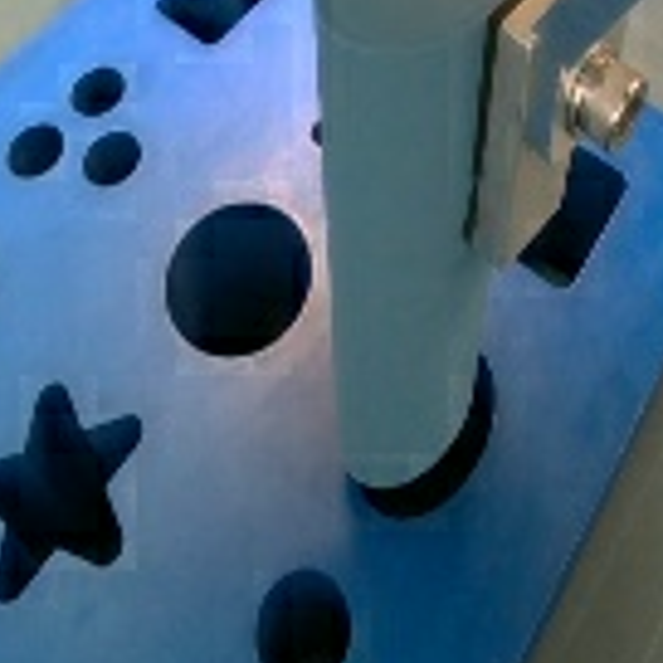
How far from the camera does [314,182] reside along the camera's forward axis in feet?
0.795

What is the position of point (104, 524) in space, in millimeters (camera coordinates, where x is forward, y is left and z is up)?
(238, 68, -44)

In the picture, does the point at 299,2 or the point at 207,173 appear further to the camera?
the point at 299,2

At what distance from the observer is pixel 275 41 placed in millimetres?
272

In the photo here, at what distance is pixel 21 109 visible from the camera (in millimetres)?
266

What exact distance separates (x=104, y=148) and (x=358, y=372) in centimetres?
14.0

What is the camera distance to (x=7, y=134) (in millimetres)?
261

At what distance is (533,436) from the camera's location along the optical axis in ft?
0.651

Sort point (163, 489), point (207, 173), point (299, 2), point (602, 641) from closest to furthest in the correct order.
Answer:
point (163, 489) < point (602, 641) < point (207, 173) < point (299, 2)

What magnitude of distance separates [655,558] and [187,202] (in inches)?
6.61

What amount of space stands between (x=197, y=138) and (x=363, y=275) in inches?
5.21

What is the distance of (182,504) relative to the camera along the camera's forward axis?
0.651 feet

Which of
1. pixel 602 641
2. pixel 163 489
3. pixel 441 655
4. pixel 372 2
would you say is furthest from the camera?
pixel 602 641

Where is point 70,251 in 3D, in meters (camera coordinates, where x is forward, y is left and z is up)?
(0.237, 0.078, 0.018)

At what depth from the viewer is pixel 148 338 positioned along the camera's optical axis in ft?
0.727

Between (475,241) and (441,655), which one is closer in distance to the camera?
(475,241)

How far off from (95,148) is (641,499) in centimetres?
19.8

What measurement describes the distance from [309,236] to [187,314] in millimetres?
44

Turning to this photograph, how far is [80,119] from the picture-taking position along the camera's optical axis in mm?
262

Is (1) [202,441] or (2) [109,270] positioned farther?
(2) [109,270]

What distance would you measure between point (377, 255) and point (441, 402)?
40mm

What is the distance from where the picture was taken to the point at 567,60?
103mm

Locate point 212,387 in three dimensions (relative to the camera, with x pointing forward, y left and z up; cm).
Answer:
(21.3, 3.2, -1.1)
